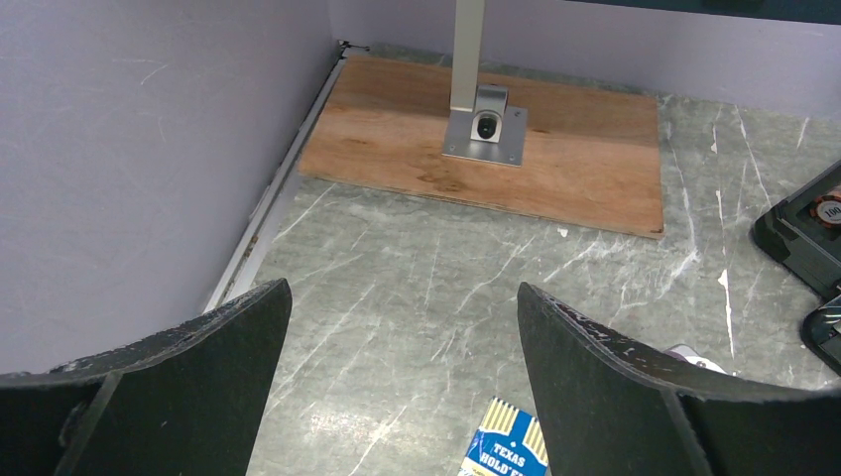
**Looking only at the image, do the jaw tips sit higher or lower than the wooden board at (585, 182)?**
lower

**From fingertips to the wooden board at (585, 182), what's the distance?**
430 millimeters

